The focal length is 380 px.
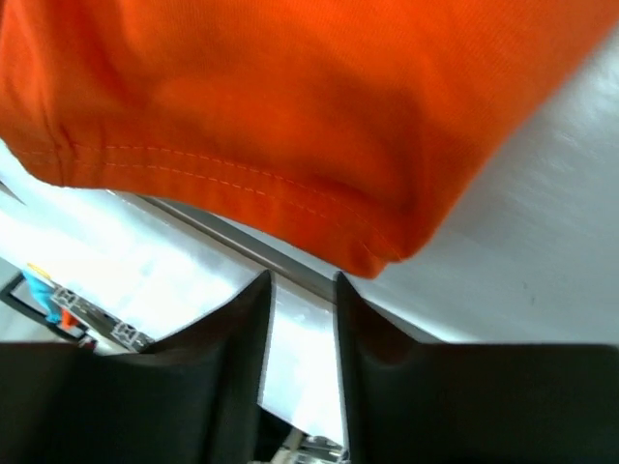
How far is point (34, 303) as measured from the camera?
125.6 centimetres

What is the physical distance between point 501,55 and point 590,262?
60 millimetres

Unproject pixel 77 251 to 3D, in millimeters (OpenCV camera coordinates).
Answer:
(-213, 20, 334)

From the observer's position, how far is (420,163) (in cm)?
8.4

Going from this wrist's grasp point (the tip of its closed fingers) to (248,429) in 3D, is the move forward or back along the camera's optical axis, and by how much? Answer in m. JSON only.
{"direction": "back", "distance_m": 0.032}

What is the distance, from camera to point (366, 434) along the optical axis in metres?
0.077

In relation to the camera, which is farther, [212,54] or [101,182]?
[101,182]

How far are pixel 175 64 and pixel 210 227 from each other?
0.090 metres

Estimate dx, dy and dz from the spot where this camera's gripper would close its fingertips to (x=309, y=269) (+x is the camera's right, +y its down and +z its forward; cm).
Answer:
(0.2, -0.2, 1.5)

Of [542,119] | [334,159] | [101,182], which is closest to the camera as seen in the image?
[542,119]

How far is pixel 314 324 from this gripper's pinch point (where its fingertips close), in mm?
51

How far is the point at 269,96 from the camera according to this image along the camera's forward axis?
9.0cm

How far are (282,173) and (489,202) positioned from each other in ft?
0.174

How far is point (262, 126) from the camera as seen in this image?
95mm

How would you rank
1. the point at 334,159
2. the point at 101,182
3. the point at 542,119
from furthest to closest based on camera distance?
the point at 101,182 → the point at 334,159 → the point at 542,119

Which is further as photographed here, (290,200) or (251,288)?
(251,288)

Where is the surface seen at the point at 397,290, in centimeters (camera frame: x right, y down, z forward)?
(3.0, 2.3, 14.5)

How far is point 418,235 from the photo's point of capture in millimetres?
97

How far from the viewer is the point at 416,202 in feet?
0.302

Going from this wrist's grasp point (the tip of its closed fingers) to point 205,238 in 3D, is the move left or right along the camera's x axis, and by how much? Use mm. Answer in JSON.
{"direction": "left", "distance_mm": 47}

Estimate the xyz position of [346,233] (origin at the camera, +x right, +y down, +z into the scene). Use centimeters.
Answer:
(0.8, 0.1, 10.3)

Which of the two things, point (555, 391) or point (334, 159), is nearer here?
point (555, 391)

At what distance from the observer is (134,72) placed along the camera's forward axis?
0.319 feet

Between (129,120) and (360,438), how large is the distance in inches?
4.09

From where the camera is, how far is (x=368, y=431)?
0.243 feet

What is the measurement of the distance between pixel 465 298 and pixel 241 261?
0.324 ft

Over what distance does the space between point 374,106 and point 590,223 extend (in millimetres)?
55
